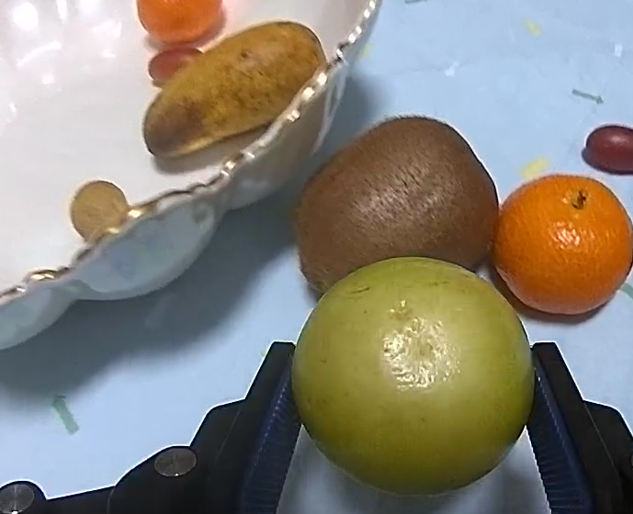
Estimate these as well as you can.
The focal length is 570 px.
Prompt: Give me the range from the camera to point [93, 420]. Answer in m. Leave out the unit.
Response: 0.167

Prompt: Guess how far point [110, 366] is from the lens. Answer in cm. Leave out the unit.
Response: 17.8

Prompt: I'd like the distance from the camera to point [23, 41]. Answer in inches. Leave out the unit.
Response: 11.2

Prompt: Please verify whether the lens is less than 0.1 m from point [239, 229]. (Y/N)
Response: N

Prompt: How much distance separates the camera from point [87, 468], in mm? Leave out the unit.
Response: 157

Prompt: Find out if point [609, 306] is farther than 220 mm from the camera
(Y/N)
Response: N

